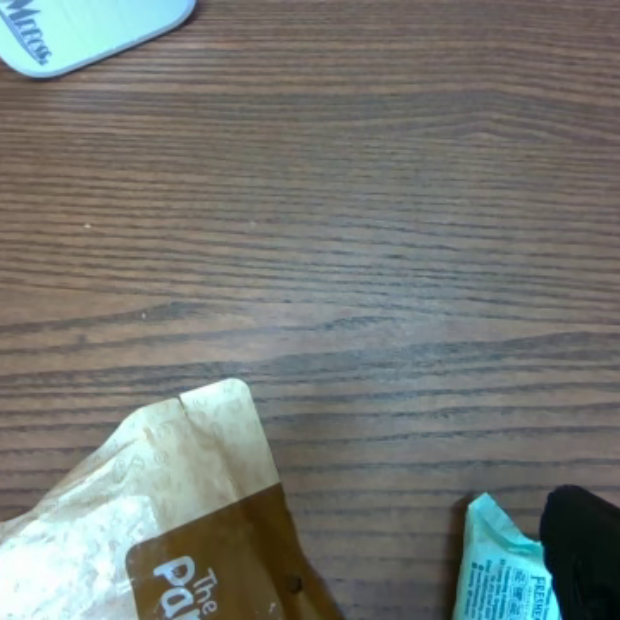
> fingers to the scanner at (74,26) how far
22.4 cm
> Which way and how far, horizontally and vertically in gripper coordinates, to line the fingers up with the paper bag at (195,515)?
Left by 2.9 cm, down by 7.7 cm
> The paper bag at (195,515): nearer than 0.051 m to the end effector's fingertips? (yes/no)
No
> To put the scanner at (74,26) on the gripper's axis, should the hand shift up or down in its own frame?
Up
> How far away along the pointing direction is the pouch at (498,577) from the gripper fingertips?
5.6 cm
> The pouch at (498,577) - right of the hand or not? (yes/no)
Yes
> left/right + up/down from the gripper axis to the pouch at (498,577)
Right by 7.2 cm, down by 8.3 cm
